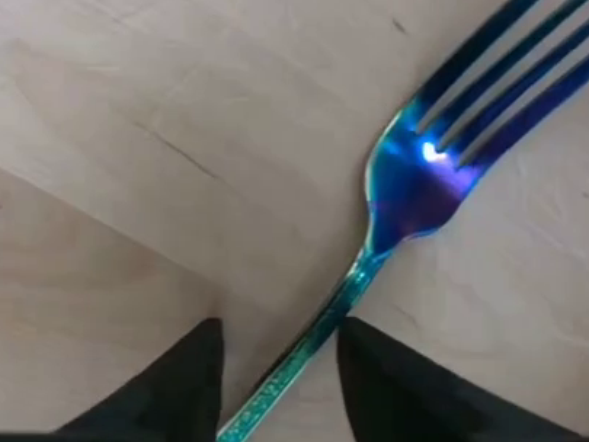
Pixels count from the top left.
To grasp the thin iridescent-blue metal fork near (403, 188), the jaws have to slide right.
